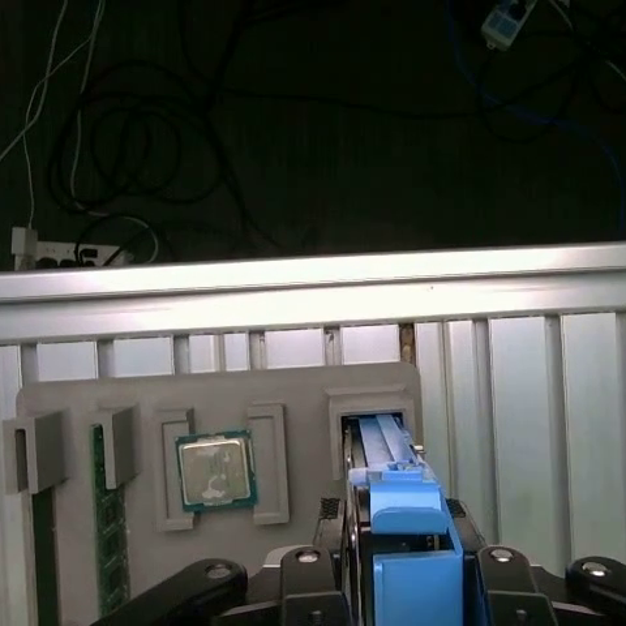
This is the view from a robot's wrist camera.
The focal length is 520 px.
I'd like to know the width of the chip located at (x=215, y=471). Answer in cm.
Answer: Just about 3.7 centimeters.
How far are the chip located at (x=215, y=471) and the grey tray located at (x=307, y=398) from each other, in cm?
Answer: It comes to 5.6 centimeters.
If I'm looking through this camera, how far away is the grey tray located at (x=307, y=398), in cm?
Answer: Roughly 26.4 centimeters from the viewpoint.
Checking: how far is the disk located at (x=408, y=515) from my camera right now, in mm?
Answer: The depth is 123 millimeters.
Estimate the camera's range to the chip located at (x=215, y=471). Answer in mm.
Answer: Its depth is about 250 millimeters.
